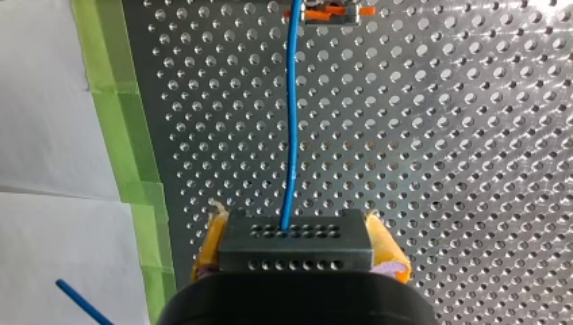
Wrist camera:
From the camera, how far is point 145,197? Answer in inches. No need to be exact. Digits only.
=> 17
Distance of point 481,25 from the lens? Answer in inches. No need to be exact. Digits only.
=> 12
Measure the straight-line distance from point 443,211 to point 145,197. Answer in inches. No need to be exact. Digits only.
=> 12
What's the camera's distance to point 464,264? Answer in inches. No need to be exact. Digits only.
=> 16
In the actual world, point 481,25 is how far from point 237,100? Answer in inches. No need to be exact. Digits only.
=> 8
Work out whether point 60,161 or point 237,100 is the more distant one.
=> point 60,161
How far is point 60,161 located from point 464,264? Answer in inches. No need to be exact. Digits only.
=> 17
Depth reading at point 443,211? Answer in inches. No need to be exact. Digits only.
=> 15
